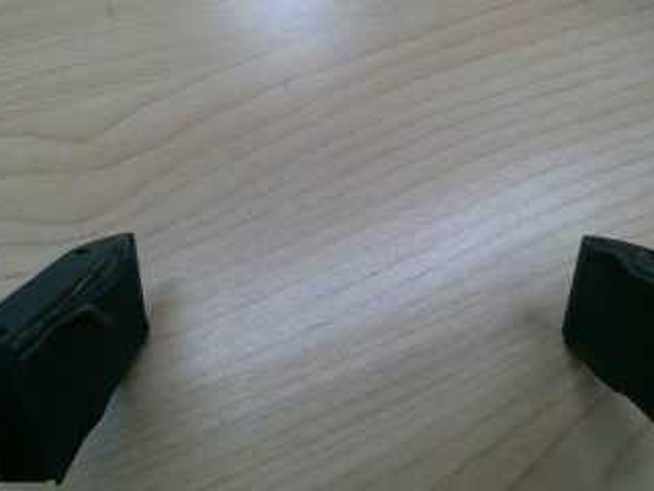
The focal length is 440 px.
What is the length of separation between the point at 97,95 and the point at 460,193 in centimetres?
10.4

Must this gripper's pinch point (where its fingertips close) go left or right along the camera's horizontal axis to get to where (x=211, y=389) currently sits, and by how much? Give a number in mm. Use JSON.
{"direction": "left", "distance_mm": 29}

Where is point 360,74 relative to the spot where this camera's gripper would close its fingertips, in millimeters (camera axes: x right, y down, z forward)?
(4, -55, 15)

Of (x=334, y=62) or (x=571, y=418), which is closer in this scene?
(x=571, y=418)

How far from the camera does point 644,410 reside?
65 mm

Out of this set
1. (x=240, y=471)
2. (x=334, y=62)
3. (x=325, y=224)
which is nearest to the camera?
(x=240, y=471)

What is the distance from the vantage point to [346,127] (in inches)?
4.70

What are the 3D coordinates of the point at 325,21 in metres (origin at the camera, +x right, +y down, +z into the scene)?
(0.000, -0.069, 0.136)

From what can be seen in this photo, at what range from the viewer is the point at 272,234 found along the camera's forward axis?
0.106 meters

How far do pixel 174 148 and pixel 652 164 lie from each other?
0.122 meters

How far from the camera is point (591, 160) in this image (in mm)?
117

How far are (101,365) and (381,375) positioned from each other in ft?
0.176

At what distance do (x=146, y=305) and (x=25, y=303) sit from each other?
1.44 inches

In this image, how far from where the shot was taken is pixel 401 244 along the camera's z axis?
0.106 metres

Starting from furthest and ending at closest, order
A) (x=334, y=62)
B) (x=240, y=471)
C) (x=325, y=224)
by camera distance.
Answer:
(x=334, y=62)
(x=325, y=224)
(x=240, y=471)

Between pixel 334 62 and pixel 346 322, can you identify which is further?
pixel 334 62

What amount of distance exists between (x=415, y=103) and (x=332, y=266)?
2.14 inches

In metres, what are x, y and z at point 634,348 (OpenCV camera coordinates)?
(0.044, 0.015, 0.065)

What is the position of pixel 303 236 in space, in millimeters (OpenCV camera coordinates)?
(-6, -2, 106)

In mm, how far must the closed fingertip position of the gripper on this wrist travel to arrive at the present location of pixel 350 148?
32

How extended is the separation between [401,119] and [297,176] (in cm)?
3.4

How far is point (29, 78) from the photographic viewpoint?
0.124 metres

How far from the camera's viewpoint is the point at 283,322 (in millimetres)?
97

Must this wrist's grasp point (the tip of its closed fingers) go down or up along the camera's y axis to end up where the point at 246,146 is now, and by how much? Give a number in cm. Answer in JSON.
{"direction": "up", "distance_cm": 3.3}

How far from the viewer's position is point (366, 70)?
0.128 metres

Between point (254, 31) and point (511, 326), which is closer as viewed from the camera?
point (511, 326)

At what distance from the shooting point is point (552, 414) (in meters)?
0.091
